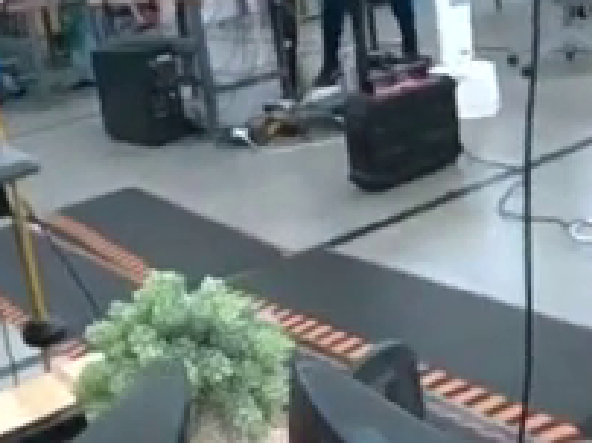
Figure out whether the spot at (263, 249) or the spot at (360, 77) is nearer the camera.
Answer:
spot at (263, 249)
Work out how far the spot at (508, 164) is from the camera's viewpoint. Answer in metres. Just the number.
Answer:
3.87
Could you check which is nearer to the camera, the spot at (447, 386) or the spot at (284, 91)?
Answer:
spot at (447, 386)
What's the straight distance from the spot at (462, 36) over to the spot at (272, 83), in metres? Just the number.
Answer:
0.99
Judge whether the spot at (462, 36) lies more than 9.9 m away from the camera. Yes or no?
Answer:
no
Please report the distance between the lens and the spot at (272, 83). Answer in metres. Just the number.
Answer:
5.00
Measure the straight-line distance from the spot at (447, 386) to the spot at (284, 91). Answer in metres. Just the number.
Answer:
2.72
